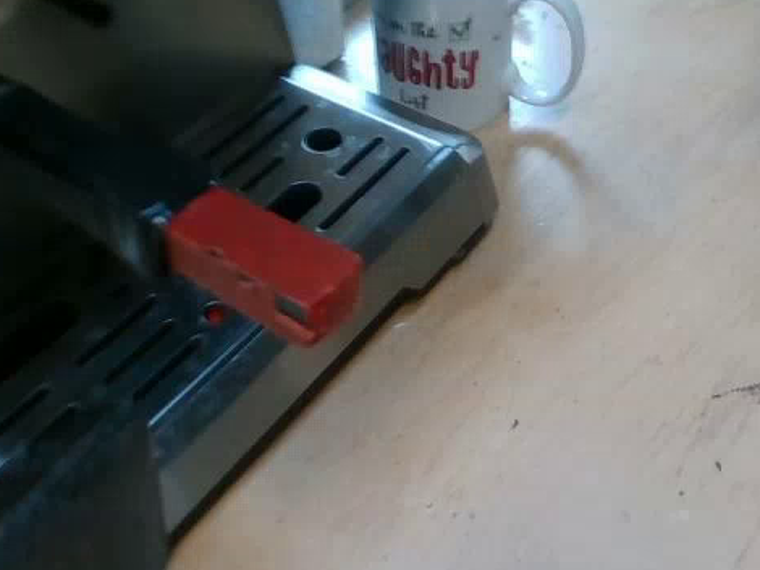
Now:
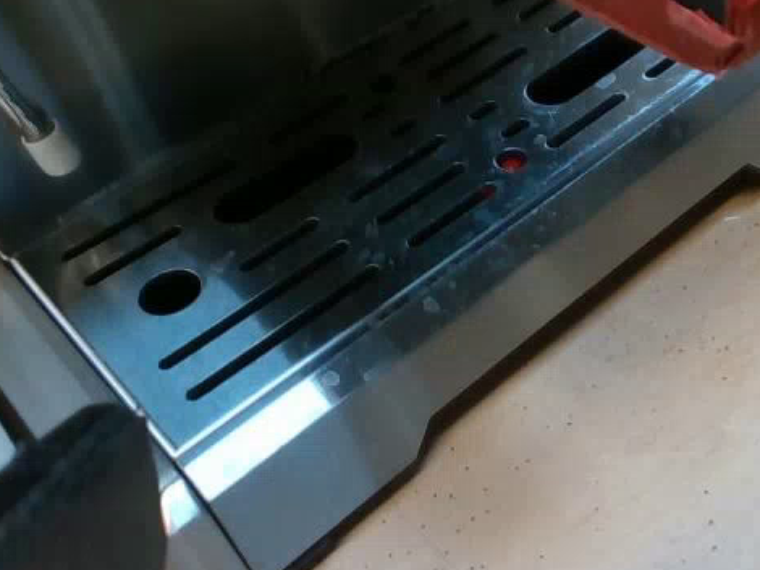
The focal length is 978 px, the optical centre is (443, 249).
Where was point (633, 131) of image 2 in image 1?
hidden
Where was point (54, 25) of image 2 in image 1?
out of view
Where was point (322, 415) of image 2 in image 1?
hidden
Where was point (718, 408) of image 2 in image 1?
[394, 488]
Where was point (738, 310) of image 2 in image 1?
[406, 404]
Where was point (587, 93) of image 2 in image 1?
hidden
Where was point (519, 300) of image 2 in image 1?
[230, 431]
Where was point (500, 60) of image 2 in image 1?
hidden
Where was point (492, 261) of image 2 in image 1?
[203, 404]
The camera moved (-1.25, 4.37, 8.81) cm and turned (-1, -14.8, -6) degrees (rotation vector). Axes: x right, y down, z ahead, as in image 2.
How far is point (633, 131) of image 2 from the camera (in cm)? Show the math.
In image 1: hidden, so can't triangulate
Estimated depth: about 32.7 cm
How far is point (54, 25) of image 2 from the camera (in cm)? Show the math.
In image 1: out of view, so can't triangulate
Estimated depth: about 29.5 cm
